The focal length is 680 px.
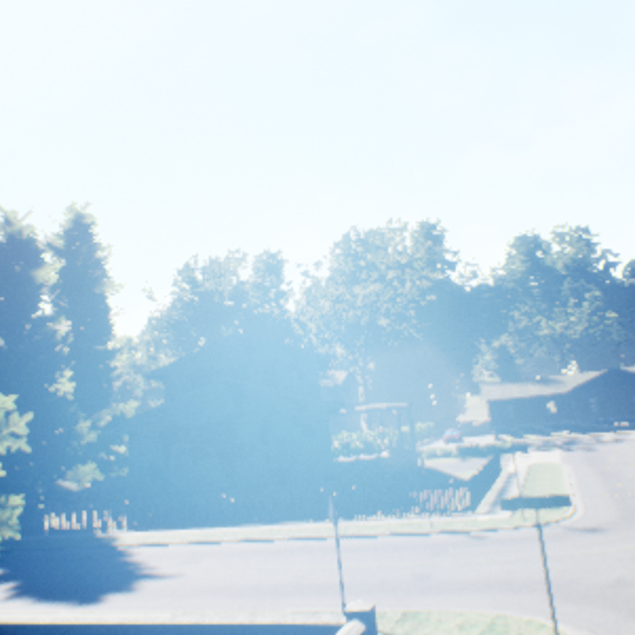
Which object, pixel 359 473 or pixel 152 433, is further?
pixel 359 473

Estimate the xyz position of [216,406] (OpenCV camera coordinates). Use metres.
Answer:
(-5.25, 4.47, 34.76)

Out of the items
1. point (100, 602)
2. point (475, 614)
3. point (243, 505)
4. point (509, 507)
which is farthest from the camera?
point (243, 505)

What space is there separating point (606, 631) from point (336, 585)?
6.87 m

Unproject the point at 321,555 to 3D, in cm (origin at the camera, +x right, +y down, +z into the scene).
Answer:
(8, 712, 2081)

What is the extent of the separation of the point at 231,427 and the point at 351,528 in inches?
455

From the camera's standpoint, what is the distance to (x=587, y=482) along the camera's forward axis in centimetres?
3223

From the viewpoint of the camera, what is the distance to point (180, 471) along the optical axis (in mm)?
43987

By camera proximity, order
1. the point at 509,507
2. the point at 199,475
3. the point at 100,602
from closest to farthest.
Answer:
the point at 509,507 → the point at 100,602 → the point at 199,475

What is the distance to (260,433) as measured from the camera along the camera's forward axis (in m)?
34.6

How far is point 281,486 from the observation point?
112ft

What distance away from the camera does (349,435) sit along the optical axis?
253 feet

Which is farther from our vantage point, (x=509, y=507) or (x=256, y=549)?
(x=256, y=549)

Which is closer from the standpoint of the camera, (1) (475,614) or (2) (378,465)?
(1) (475,614)

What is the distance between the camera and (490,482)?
109 ft

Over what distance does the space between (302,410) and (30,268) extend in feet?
51.5

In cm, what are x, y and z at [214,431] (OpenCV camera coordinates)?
(-532, 572, 3459)

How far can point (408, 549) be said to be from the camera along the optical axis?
20.5 m

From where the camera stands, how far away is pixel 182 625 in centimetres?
1213

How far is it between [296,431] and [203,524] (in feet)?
23.9

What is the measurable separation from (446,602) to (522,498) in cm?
550

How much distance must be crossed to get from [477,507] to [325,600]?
1329cm

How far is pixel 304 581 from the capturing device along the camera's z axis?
1775 cm
